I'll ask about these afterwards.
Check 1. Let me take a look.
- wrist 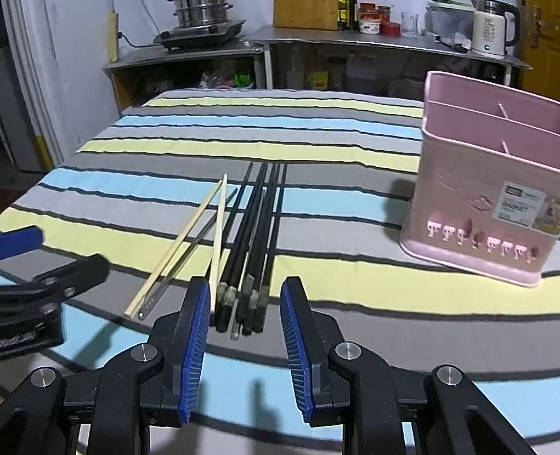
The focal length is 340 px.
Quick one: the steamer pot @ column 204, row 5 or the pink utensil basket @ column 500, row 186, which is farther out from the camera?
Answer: The steamer pot
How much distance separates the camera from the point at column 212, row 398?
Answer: 189 mm
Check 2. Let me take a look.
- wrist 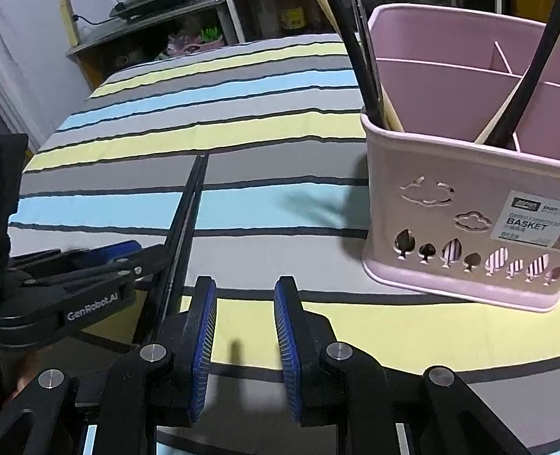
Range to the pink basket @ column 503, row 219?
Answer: 134 mm
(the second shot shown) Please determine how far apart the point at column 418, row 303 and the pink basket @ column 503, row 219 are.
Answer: 78 mm
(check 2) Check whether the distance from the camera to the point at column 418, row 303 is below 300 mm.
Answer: Yes
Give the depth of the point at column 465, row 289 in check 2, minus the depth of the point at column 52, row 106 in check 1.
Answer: -897 mm
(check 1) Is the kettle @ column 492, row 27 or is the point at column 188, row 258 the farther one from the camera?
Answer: The kettle @ column 492, row 27
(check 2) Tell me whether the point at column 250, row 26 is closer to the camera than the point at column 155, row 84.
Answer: No
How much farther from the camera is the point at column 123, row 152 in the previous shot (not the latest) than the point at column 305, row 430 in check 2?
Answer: 300 mm
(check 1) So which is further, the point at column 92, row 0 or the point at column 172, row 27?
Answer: The point at column 172, row 27
